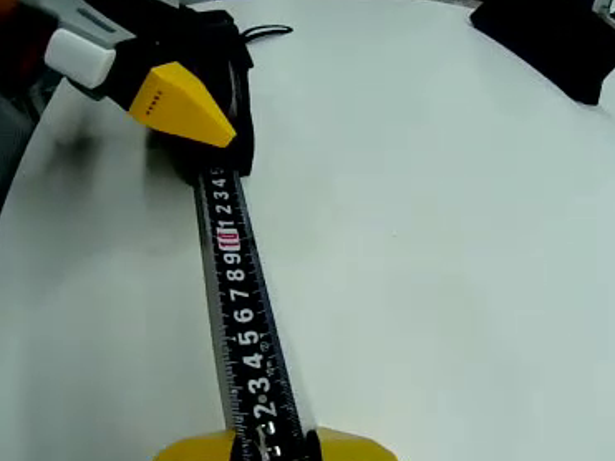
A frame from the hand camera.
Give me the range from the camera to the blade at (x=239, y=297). In this image, the depth of the blade at (x=239, y=297) is roughly 0.138 metres.
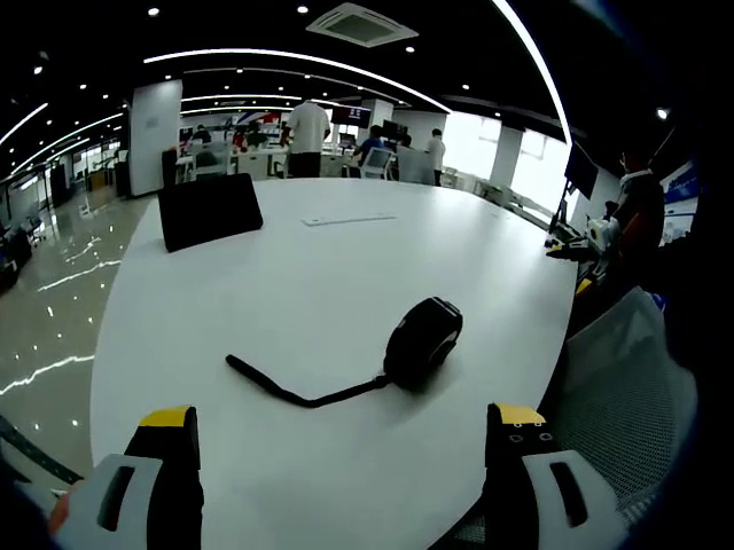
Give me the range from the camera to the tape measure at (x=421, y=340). In this image, the depth of the tape measure at (x=421, y=340) is roughly 0.215 metres.
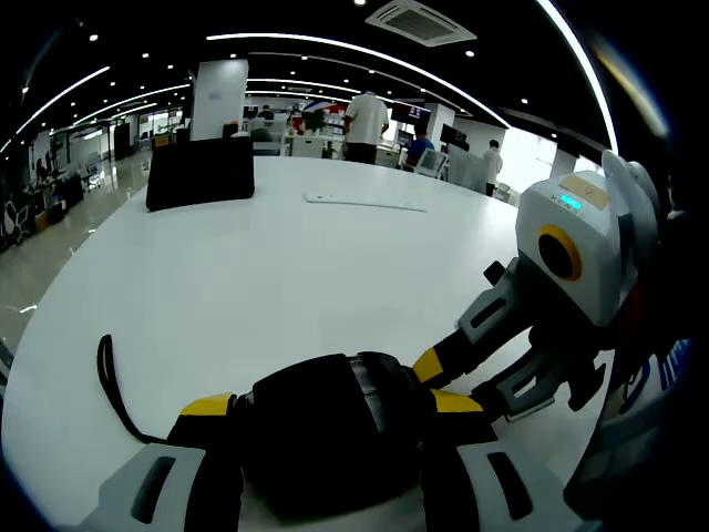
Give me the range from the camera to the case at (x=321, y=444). In this image, the depth of the case at (x=321, y=444) is roughly 0.059 metres.
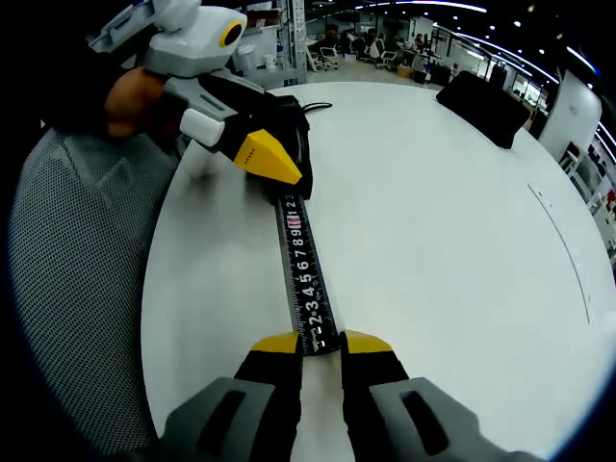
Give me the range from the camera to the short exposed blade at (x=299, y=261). In this image, the depth of the short exposed blade at (x=299, y=261) is roughly 0.138 metres.
